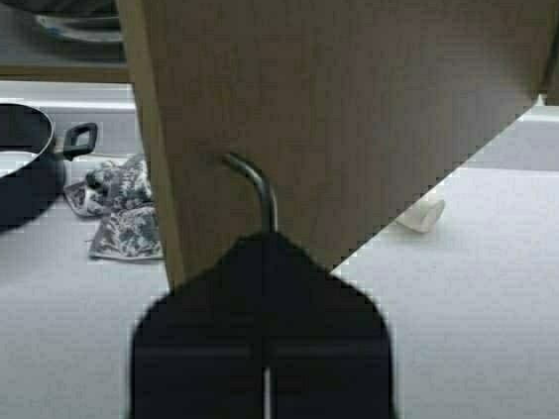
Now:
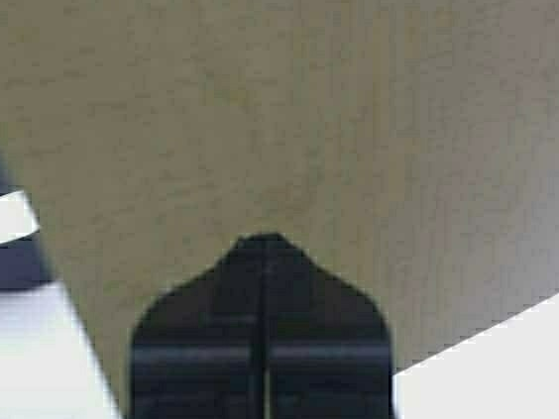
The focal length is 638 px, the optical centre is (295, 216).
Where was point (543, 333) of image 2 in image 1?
[448, 243]
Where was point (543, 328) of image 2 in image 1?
[448, 240]
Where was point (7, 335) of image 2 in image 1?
out of view
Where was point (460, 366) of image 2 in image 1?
[378, 271]
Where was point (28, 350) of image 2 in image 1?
out of view
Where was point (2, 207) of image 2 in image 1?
out of view
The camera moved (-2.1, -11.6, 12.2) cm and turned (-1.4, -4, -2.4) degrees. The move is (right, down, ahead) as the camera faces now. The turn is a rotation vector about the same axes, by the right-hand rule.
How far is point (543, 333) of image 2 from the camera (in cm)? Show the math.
Match in image 1: (448, 243)
Lens distortion: small
Without the rotation = (448, 243) rotated by (1.4, 4, 2.4) degrees = (495, 235)
Disparity in y = 235 - 333 = -98 px
Pixels from centre = 235 - 216 = 19 px
Depth = (focal length · move down - pixels from centre · move ahead) / disparity = (638 · (-11.6) - 19 · 12.2) / (-98) = (-7400.8 - 231.8) / (-98) = -7632.6 / (-98) = 77.9 cm
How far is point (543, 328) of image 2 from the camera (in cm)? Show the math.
Match in image 1: (448, 240)
Lens distortion: small
Without the rotation = (448, 240) rotated by (1.4, 4, 2.4) degrees = (495, 232)
Disparity in y = 232 - 328 = -96 px
Pixels from centre = 232 - 216 = 16 px
Depth = (focal length · move down - pixels from centre · move ahead) / disparity = (638 · (-11.6) - 16 · 12.2) / (-96) = (-7400.8 - 195.2) / (-96) = -7596 / (-96) = 79.1 cm
